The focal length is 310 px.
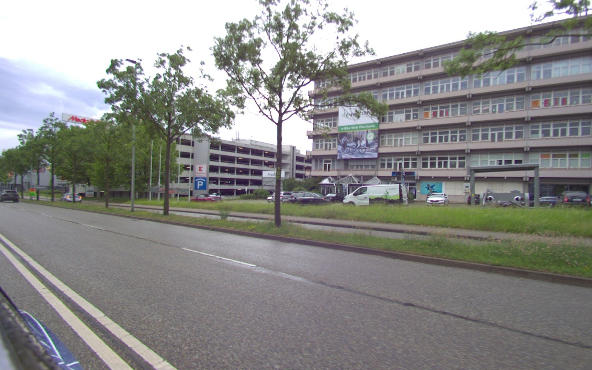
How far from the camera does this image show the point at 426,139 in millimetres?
56746

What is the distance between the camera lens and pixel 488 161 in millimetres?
48244

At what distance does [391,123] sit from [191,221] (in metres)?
49.2

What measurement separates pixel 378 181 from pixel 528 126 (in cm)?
2287

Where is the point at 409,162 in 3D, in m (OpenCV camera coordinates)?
(23.53, -4.25, 61.17)

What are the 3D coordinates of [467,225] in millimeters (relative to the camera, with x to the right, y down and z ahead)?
(8100, 1858, 14177)

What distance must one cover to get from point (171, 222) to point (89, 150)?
11.2 meters

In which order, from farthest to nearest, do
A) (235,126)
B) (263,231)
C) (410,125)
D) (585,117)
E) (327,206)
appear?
1. (410,125)
2. (585,117)
3. (327,206)
4. (235,126)
5. (263,231)

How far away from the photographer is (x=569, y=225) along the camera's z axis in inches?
481

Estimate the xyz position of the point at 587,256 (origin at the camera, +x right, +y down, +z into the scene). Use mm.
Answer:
(6153, 1473, 6401)

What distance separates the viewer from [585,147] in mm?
41602

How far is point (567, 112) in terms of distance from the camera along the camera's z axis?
42119 millimetres

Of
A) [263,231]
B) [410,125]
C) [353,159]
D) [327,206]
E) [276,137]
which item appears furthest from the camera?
[353,159]

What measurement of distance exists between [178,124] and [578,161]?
51936mm

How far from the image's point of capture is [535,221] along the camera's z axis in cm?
1281

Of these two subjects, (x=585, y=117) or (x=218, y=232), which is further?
(x=585, y=117)

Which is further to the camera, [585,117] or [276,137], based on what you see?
[585,117]

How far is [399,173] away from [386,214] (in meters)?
39.5

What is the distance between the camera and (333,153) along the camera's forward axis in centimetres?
6257

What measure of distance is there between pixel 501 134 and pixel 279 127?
57019 millimetres

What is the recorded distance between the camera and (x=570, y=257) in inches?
255

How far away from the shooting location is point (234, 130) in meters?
21.2

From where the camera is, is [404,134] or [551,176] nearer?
[551,176]
